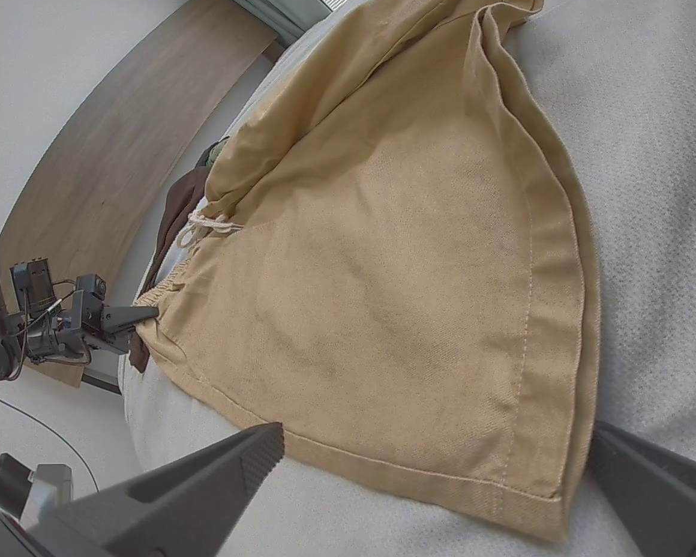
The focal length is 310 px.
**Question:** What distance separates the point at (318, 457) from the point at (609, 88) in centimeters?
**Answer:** approx. 20.5 centimetres

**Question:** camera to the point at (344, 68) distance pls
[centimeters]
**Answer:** approx. 18.5 centimetres

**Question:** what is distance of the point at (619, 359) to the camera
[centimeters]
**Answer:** approx. 6.0 centimetres

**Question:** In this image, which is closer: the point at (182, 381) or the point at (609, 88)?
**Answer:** the point at (609, 88)

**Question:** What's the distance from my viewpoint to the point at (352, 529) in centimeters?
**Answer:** approx. 10.3 centimetres

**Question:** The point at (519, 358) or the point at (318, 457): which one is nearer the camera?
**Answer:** the point at (519, 358)

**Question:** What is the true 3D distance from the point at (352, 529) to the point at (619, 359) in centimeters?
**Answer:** approx. 11.2 centimetres

